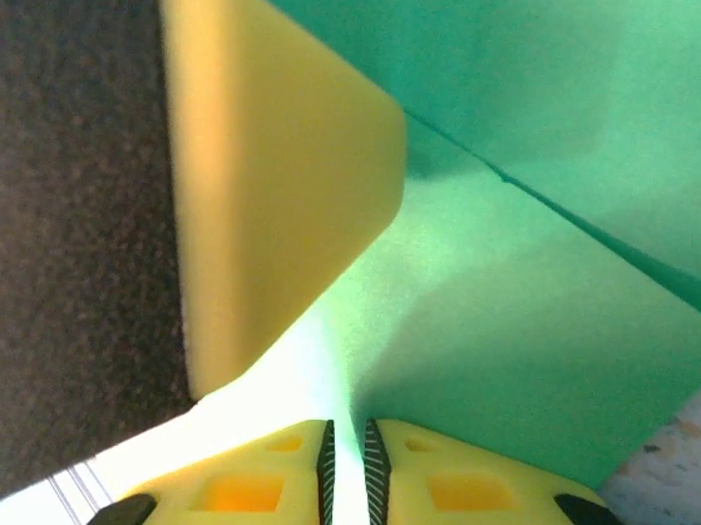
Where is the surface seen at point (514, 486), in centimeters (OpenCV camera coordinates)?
(2.2, 3.0, 6.5)

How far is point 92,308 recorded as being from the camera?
0.121 feet

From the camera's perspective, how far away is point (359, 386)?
0.309ft

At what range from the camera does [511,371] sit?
73 millimetres

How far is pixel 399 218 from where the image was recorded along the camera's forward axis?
3.20 inches

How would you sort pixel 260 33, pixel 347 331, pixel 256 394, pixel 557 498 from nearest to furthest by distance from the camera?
pixel 260 33 < pixel 557 498 < pixel 347 331 < pixel 256 394

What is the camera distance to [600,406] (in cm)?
6.6

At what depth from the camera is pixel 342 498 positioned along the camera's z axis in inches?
4.07

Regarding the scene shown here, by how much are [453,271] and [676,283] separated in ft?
0.096

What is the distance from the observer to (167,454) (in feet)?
0.506

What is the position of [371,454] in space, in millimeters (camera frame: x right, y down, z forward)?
(4, 32, 83)

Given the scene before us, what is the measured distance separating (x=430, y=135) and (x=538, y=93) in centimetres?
1.7

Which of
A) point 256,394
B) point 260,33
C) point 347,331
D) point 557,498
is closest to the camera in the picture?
point 260,33

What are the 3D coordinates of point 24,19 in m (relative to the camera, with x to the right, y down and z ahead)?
(-0.020, -0.015, 0.030)

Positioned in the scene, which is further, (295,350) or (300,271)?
(295,350)

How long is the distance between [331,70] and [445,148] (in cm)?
3.2

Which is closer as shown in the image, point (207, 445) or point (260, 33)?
point (260, 33)

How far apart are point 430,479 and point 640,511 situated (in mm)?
28

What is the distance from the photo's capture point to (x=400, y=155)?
6.3 cm

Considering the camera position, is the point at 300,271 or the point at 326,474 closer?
the point at 300,271

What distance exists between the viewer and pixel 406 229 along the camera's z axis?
0.265ft

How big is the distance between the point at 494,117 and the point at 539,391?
0.130 feet

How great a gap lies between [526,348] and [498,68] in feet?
0.130
